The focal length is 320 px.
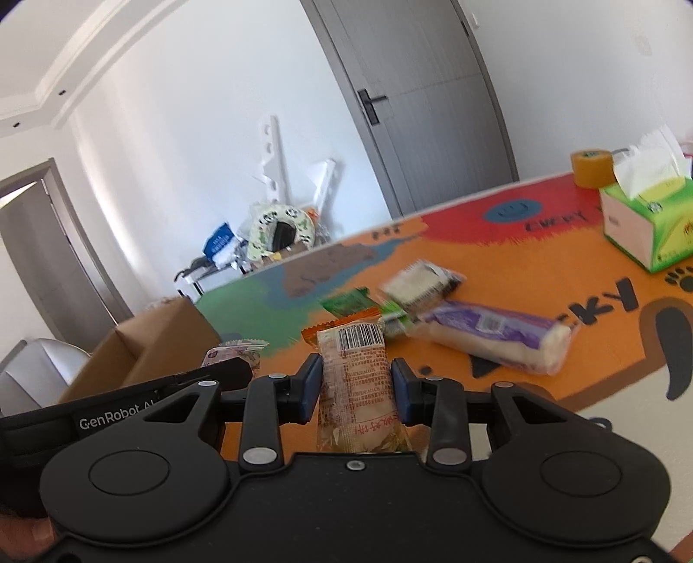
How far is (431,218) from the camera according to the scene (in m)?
0.527

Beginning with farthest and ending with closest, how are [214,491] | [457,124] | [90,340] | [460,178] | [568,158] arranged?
[90,340] → [460,178] → [457,124] → [568,158] → [214,491]

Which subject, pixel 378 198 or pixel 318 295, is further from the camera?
pixel 378 198

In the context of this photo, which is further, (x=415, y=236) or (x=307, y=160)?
(x=307, y=160)

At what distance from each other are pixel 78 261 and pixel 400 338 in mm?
2991

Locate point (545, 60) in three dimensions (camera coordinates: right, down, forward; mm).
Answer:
(721, -859, 847)

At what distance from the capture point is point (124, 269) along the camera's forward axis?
7.553 ft

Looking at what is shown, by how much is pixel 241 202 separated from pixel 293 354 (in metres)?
1.875

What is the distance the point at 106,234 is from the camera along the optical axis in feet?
7.022

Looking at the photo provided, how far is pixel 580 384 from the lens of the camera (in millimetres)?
169

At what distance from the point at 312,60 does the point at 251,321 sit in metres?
1.720

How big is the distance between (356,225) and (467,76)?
115.3cm

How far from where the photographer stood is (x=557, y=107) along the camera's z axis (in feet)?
3.088

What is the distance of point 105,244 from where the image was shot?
214.3cm

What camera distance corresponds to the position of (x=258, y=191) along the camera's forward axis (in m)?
1.928

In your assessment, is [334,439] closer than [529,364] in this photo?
Yes

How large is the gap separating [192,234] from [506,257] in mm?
2250

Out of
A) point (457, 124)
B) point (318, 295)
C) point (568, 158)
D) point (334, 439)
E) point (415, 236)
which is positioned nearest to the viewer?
point (334, 439)

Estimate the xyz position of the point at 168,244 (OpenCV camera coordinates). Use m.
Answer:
(-1.426, -0.323, 2.173)

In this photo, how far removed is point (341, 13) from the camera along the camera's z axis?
4.462 ft

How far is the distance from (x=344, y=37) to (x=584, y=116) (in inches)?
53.09

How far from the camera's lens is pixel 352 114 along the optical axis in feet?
5.475

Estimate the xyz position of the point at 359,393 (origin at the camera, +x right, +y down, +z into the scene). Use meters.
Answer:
(0.002, 0.042, 0.125)
